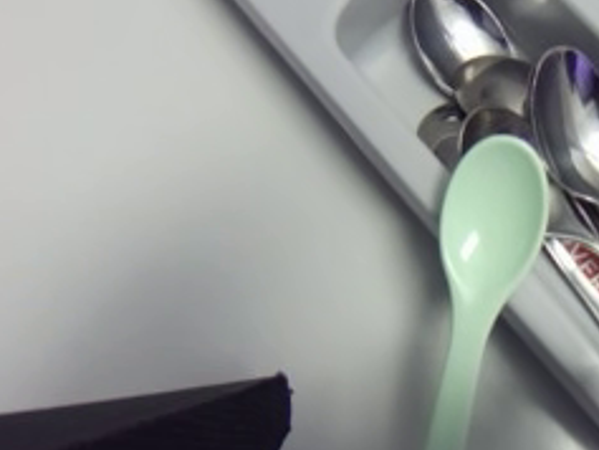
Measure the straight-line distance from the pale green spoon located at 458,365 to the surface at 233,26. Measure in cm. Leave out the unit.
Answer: 14.0
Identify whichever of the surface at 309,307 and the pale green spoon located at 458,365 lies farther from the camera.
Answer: surface at 309,307
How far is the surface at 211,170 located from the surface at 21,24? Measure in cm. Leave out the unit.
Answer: 12.5
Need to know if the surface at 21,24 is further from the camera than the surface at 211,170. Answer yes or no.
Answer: Yes
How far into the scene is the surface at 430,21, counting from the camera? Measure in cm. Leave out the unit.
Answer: 16.8
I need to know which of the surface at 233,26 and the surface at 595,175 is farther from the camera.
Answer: surface at 233,26
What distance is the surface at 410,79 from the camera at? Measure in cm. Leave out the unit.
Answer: 17.9
